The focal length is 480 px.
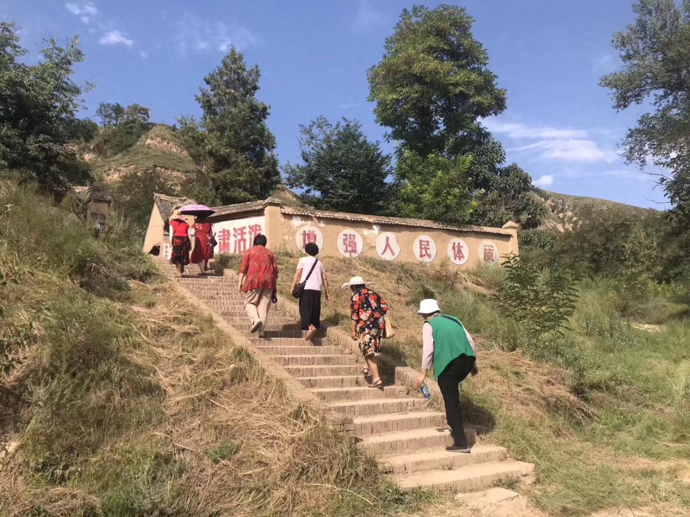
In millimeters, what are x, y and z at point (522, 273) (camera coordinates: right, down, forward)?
(3542, 301, 9539)

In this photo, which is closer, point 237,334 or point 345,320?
point 237,334

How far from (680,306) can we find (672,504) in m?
10.6

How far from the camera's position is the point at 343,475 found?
3.91 m

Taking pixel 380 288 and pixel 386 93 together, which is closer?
pixel 380 288

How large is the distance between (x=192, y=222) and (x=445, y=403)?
12388 mm

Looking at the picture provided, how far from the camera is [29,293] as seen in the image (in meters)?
5.33

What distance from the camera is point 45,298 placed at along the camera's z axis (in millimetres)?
5332

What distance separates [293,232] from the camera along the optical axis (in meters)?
12.7

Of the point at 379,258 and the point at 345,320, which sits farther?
the point at 379,258

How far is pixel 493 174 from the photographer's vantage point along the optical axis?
71.5 feet

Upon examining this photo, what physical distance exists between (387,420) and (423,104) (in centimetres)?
1920

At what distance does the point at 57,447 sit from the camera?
368 cm

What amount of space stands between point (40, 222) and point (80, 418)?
12.8 ft

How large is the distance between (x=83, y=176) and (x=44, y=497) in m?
18.2

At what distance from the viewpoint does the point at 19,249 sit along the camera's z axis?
6141 millimetres

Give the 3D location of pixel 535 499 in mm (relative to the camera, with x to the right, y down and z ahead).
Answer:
(1701, 2155, 4270)

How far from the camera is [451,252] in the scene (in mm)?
14922

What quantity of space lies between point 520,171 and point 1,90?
19.5 metres

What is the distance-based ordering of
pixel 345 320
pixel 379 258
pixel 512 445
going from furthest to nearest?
pixel 379 258 → pixel 345 320 → pixel 512 445

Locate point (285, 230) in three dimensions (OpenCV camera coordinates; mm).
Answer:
(-1571, -725, 12586)

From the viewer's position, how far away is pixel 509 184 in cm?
2159

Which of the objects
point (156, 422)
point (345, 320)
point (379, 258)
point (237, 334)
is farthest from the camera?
point (379, 258)
